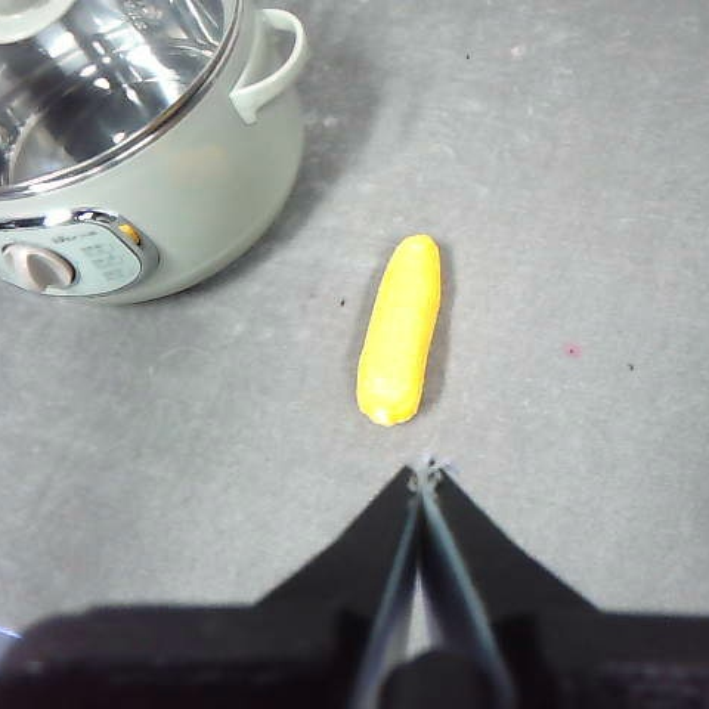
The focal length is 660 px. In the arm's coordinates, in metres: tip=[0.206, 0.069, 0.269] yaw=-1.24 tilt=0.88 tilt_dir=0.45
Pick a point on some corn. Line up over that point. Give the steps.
Corn: pixel (399, 330)
Spot straight below the gripper: (486, 628)
Error right in the image ≈ -0.046 m
Error up in the image ≈ 0.164 m
Image right, in the arm's axes = (cos(yaw), sin(yaw)) = (cos(-1.24), sin(-1.24)) = (0.325, -0.946)
Image up, in the arm's axes = (-sin(yaw), cos(yaw)) = (0.946, 0.325)
Move = error right × image right + error up × image up = -0.046 × (0.325, -0.946) + 0.164 × (0.946, 0.325) = (0.140, 0.097) m
Target = tip + move = (0.206, 0.069) + (0.140, 0.097) = (0.346, 0.166) m
Length of the move = √(0.140² + 0.097²) = 0.170 m
Lined up before the move (within 0.02 m)? 0.170 ≥ 0.02, so no
